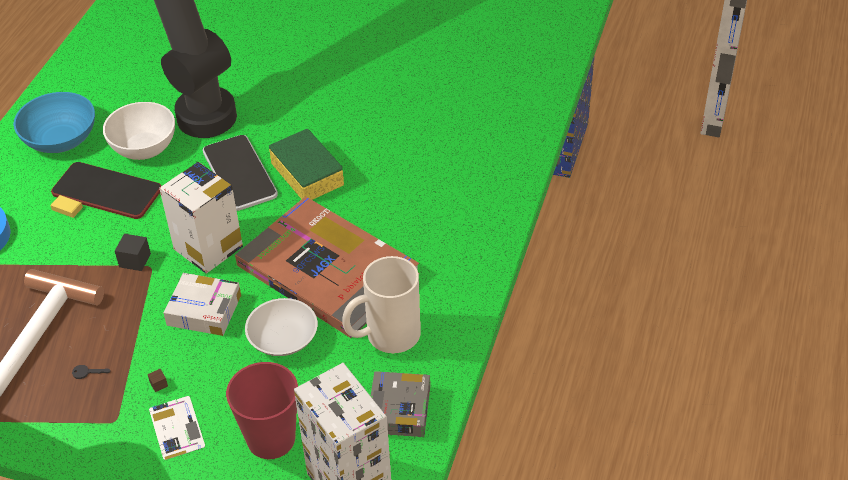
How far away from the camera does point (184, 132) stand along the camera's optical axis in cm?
204.1

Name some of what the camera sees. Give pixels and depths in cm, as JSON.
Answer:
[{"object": "bowl", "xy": [55, 122], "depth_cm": 206.4}]

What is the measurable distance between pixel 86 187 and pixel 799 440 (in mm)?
1606

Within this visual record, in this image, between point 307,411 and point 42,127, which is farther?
point 42,127

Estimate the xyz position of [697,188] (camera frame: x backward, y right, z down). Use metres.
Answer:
(-3.273, 0.688, -0.130)

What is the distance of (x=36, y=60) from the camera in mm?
3678

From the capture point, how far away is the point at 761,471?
106.36 inches

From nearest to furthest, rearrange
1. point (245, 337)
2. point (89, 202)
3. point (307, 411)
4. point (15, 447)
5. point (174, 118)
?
point (307, 411)
point (15, 447)
point (245, 337)
point (89, 202)
point (174, 118)

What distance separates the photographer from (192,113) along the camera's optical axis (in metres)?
2.028

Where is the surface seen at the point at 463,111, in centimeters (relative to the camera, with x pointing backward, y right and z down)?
(-207.0, 6.3, -20.5)

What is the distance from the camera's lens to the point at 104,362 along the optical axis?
68.48 inches

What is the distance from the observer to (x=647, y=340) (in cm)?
294.4

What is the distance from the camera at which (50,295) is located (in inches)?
70.43

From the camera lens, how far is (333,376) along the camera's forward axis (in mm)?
1494

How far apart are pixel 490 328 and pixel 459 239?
0.171 m

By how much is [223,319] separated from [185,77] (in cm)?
41.2

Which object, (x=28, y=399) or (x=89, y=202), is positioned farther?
(x=89, y=202)

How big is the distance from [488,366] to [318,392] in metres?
1.453
